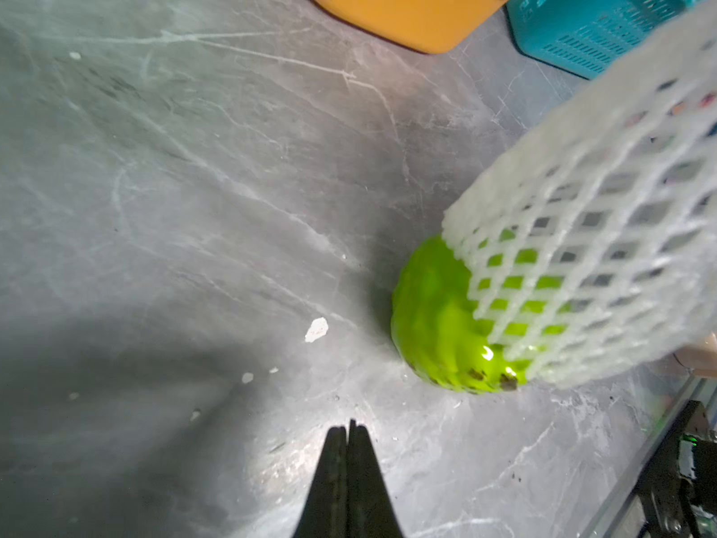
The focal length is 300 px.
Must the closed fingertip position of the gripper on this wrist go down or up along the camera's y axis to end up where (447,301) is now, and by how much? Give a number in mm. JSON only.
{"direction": "up", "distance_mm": 39}

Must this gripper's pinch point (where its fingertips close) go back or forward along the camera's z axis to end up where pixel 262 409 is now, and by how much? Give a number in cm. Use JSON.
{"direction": "forward", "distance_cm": 2.8}

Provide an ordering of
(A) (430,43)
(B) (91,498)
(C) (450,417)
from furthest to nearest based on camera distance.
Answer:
1. (A) (430,43)
2. (C) (450,417)
3. (B) (91,498)

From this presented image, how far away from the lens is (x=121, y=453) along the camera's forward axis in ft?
0.321

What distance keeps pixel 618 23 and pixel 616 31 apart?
0.016 meters

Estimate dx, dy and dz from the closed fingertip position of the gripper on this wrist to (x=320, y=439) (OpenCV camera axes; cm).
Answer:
(-1.5, 2.0, 3.8)

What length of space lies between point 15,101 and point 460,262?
16.5 centimetres

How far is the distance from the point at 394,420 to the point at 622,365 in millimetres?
98

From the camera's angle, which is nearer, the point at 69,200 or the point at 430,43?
the point at 69,200

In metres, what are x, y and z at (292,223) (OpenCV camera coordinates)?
(-0.032, -0.020, 0.144)

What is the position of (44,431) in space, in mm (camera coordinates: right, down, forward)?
(-96, 47, 90)

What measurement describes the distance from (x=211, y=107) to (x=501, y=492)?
0.255m

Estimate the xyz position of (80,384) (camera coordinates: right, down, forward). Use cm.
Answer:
(-9.0, 3.5, 9.6)

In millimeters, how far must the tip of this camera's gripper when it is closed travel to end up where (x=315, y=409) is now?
44

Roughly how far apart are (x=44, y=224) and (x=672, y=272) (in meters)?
0.186

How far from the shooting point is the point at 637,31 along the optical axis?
277 millimetres

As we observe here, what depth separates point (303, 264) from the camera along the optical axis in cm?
14.3

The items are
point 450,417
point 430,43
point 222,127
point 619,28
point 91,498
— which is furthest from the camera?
point 619,28

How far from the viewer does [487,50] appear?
0.885 feet

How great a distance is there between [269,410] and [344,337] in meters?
0.045

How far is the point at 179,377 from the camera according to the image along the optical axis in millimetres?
110

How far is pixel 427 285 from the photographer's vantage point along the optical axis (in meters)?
0.124

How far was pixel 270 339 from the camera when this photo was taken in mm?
129

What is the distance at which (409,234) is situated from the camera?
183 millimetres

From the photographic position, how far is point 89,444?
94 millimetres

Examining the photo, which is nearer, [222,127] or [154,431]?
[154,431]

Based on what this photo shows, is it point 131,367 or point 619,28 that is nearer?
point 131,367
